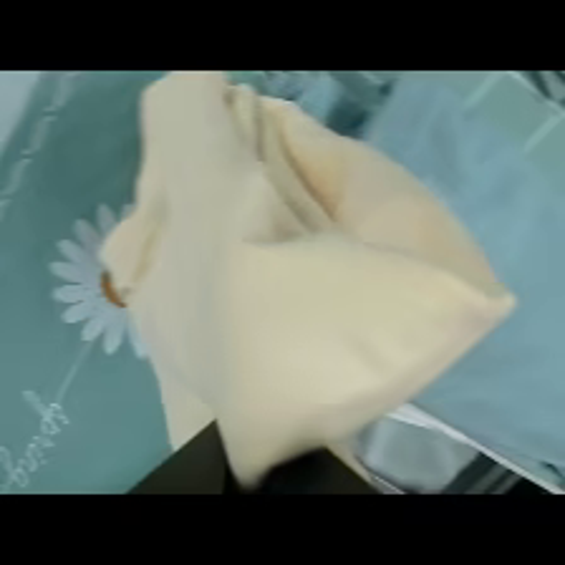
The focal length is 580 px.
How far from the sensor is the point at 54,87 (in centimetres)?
43.7

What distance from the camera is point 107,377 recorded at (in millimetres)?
499

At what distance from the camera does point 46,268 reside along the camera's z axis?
0.475 m

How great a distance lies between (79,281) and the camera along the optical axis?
475mm

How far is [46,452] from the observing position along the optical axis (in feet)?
1.717

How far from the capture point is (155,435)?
509 millimetres

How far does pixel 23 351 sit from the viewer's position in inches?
19.68

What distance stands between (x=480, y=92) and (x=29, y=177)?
0.337m

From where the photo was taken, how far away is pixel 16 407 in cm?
51.7

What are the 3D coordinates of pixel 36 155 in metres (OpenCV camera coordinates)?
(-0.163, -0.124, 0.451)

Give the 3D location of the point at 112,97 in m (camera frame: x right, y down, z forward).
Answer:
(-0.099, -0.161, 0.430)

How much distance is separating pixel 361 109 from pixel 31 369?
0.344m

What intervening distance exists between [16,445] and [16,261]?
0.567 feet

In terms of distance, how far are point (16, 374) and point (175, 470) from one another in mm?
407

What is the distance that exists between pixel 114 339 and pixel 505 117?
338 mm

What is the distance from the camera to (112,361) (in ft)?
1.622

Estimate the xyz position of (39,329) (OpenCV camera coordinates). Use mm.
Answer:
(-175, 13, 492)

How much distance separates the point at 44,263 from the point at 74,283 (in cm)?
2.9
